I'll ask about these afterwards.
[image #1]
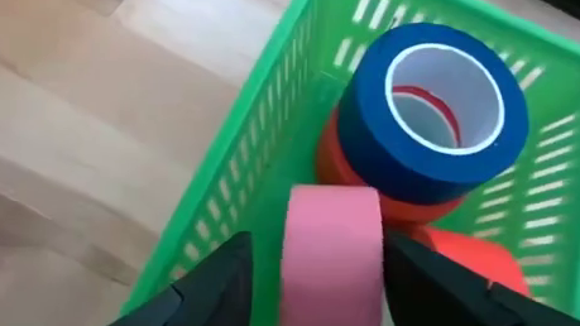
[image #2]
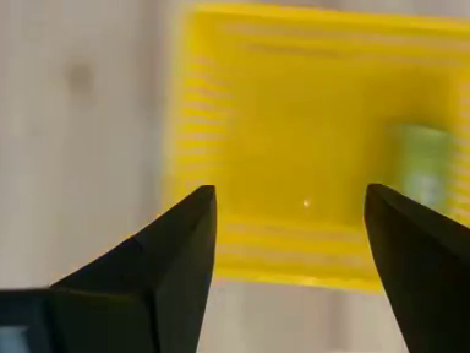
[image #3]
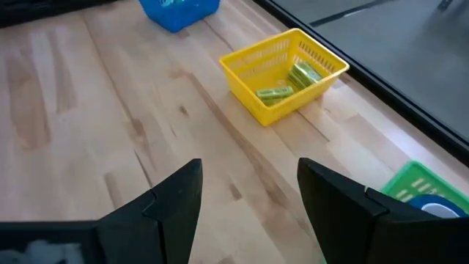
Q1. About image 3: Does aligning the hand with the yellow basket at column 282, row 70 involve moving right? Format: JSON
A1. {"result": true}

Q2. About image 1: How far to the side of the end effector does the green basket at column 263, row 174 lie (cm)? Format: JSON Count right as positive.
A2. {"right_cm": -2.0}

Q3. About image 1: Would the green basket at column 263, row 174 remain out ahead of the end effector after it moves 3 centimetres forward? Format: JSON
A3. {"result": true}

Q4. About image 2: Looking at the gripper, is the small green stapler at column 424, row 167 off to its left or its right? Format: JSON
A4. {"result": "right"}

